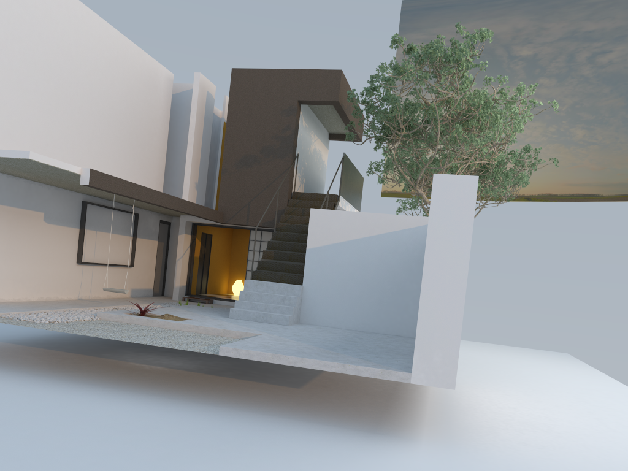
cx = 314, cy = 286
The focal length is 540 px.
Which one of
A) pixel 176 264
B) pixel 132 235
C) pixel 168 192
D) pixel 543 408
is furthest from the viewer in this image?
pixel 168 192

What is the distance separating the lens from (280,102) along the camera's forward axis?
506 inches

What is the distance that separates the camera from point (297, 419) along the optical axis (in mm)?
6457

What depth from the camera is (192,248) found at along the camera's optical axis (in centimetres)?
1421

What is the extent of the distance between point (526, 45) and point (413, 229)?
53.8ft

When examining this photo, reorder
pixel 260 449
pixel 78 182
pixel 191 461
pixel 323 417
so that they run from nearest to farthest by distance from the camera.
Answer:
pixel 191 461, pixel 260 449, pixel 323 417, pixel 78 182

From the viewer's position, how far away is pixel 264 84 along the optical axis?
1296 cm

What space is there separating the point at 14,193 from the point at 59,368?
351 centimetres

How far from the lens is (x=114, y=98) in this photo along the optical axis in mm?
11757

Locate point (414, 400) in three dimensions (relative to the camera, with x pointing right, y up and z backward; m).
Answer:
(1.53, -1.72, -8.21)

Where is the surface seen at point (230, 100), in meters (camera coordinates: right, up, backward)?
(-2.04, 4.53, -13.16)

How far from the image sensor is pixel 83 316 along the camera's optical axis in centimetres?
883

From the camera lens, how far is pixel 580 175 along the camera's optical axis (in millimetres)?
20723

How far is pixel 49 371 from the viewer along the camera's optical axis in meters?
7.58

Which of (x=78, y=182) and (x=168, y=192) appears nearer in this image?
(x=78, y=182)

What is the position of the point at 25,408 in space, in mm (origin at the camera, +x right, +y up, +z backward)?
(-3096, -1303, -5810)

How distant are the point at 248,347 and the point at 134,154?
788 cm

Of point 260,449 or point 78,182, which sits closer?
point 260,449

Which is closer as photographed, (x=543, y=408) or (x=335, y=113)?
(x=543, y=408)

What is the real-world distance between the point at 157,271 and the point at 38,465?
10429mm

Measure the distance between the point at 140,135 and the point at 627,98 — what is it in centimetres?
1735

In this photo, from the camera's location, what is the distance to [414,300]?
32.9 ft

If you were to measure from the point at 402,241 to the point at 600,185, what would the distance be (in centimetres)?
1394
